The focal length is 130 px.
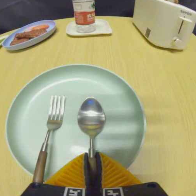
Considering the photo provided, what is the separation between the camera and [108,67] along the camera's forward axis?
25.3 cm

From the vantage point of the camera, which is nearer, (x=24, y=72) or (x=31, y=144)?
(x=31, y=144)

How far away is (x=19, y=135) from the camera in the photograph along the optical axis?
163 mm

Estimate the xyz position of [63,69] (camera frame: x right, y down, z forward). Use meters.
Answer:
(-0.063, -0.060, 0.214)

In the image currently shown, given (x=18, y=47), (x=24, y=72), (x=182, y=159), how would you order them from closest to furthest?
(x=182, y=159) → (x=24, y=72) → (x=18, y=47)

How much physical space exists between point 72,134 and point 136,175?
4.56 inches

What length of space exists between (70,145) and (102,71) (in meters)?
0.145

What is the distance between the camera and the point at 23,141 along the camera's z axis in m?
0.159

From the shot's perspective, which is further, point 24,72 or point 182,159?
point 24,72

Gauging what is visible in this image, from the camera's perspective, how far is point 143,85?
22.6 cm

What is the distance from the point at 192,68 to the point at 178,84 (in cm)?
10.8

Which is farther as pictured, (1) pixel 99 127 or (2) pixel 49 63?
(2) pixel 49 63

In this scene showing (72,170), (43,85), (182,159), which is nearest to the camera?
(72,170)

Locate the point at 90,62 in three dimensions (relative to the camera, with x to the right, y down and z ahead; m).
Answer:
(-0.017, -0.090, 0.263)

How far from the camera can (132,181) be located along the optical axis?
0.076m

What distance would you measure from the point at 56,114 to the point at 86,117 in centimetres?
5.2

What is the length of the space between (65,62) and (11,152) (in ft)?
0.765

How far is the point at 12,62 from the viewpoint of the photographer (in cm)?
28.1

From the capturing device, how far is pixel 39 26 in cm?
36.4

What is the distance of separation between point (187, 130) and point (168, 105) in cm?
6.6

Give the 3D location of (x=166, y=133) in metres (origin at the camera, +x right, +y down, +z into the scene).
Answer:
(0.110, 0.064, 0.170)

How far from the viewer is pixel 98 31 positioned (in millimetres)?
338

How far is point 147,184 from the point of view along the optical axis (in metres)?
0.062
